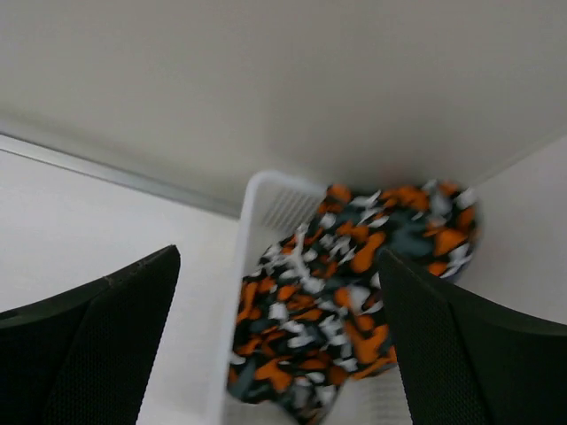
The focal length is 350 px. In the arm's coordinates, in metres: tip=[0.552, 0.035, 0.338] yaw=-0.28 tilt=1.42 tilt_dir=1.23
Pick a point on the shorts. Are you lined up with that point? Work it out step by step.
Shorts: pixel (345, 302)
Spot straight below the gripper: (176, 356)
Gap right in the picture ~ 0.170 m
Gap up in the picture ~ 0.057 m
Picture right, in the arm's axes = (cos(yaw), sin(yaw)) = (cos(-0.28), sin(-0.28)) = (0.961, -0.276)
Picture up, in the arm's axes = (-sin(yaw), cos(yaw)) = (0.276, 0.961)
Move = gap right * picture right + gap up * picture up = 0.170 * (0.961, -0.276) + 0.057 * (0.276, 0.961) = (0.179, 0.008) m
Target = tip + move = (0.552, 0.035) + (0.179, 0.008) = (0.731, 0.043) m
Length of the move = sqrt(0.179**2 + 0.008**2) = 0.179 m
Lined up (within 0.02 m)? 0.179 >= 0.02, so no
